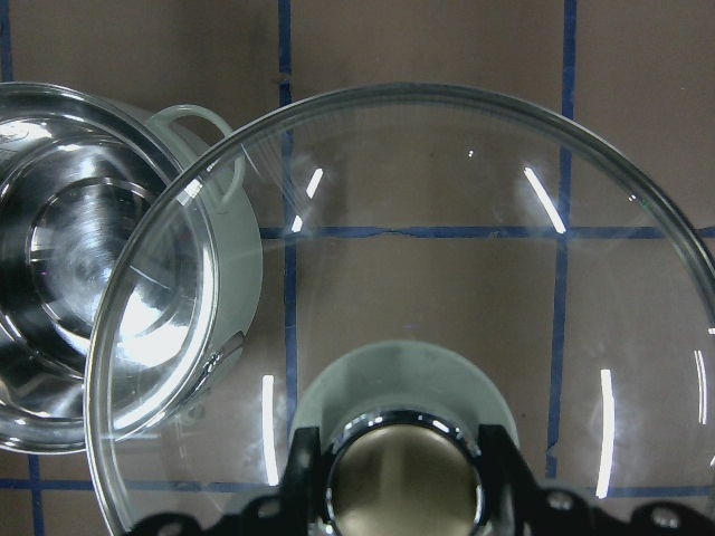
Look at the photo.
The surface at (320,466) lies at roughly 14 cm from the camera.
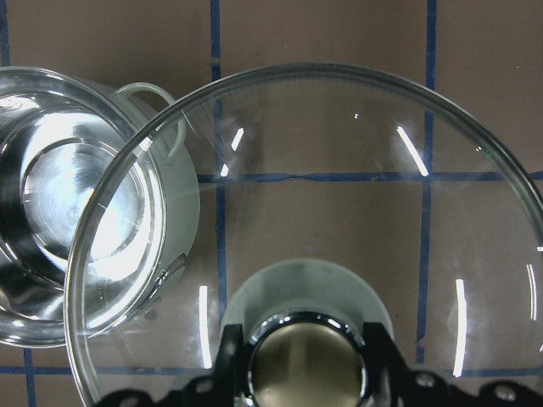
The surface at (34,351) lies at roughly 48 cm from the camera.
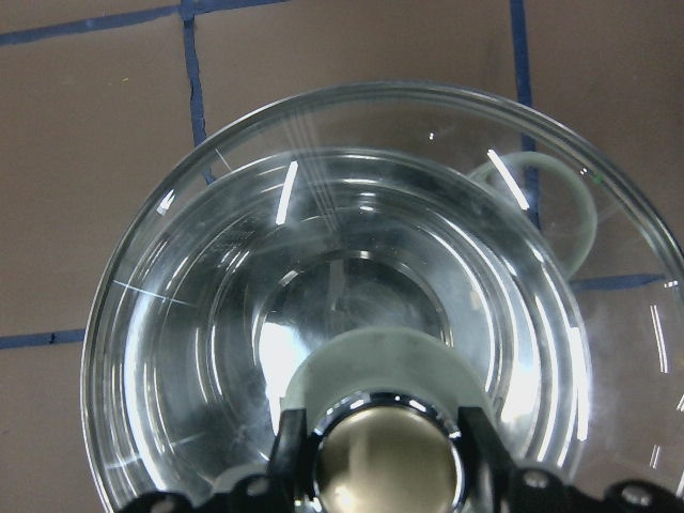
The surface at (210,106) lies at roughly 37 cm from the camera.
